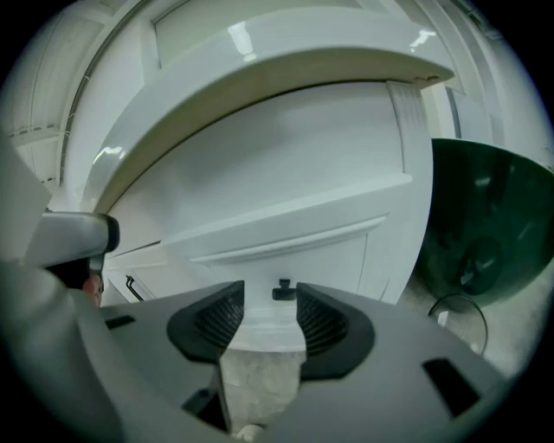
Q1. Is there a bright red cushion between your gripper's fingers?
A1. No, there is no red cushion between my gripper's fingers.

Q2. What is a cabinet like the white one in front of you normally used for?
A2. Storing things

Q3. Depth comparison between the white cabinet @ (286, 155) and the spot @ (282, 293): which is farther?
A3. Probably the spot @ (282, 293).

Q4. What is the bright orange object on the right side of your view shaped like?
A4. The large object on the right is dark green, not orange, and it has a rounded shape.

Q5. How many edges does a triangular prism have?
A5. Nine edges

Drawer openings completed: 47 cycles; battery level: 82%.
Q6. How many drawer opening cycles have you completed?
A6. I have completed 47 drawer opening cycles.

